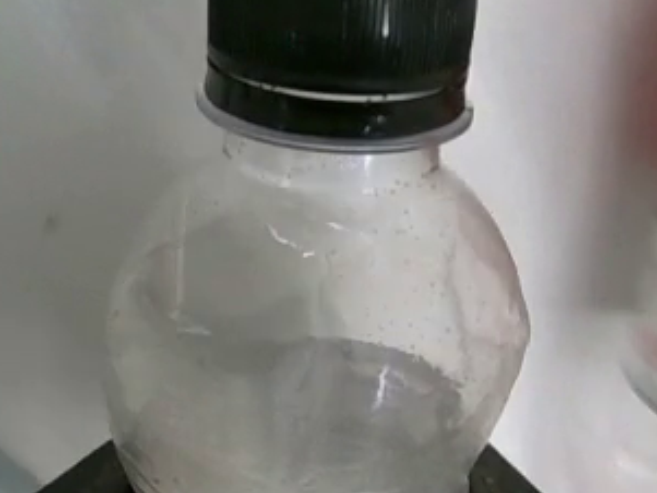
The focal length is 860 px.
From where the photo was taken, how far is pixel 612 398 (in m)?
0.215

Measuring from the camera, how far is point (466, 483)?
0.112 metres

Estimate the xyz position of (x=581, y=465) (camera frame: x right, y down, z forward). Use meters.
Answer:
(0.068, 0.059, 0.225)

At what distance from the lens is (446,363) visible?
9.9 cm

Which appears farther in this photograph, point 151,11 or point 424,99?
point 151,11

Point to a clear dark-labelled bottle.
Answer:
(319, 391)

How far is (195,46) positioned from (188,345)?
0.075 meters

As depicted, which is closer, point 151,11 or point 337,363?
point 337,363

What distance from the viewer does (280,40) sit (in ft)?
0.290

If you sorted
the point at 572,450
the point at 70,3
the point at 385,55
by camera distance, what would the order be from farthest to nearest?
the point at 572,450 → the point at 70,3 → the point at 385,55

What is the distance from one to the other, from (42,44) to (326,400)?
9.2cm

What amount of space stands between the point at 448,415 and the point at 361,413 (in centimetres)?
1.2

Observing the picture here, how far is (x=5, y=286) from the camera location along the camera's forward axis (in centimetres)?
17.4

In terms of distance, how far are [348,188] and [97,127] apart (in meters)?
0.082

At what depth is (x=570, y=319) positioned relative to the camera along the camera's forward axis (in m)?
0.201

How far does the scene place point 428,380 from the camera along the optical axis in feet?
0.322

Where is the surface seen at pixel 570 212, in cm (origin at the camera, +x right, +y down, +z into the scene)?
(5.2, -0.7, 18.6)

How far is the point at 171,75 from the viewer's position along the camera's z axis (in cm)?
16.0
